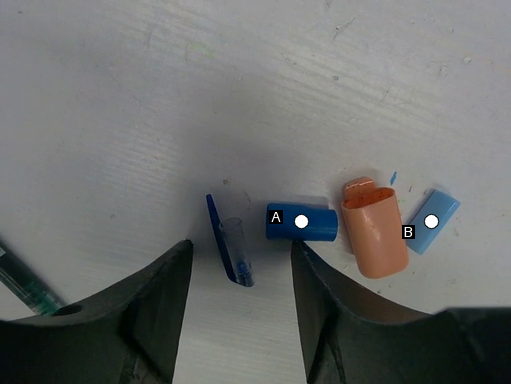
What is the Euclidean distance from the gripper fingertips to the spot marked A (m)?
~0.031 m
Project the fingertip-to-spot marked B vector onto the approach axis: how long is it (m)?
~0.005 m
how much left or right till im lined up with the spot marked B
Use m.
right 0.088 m
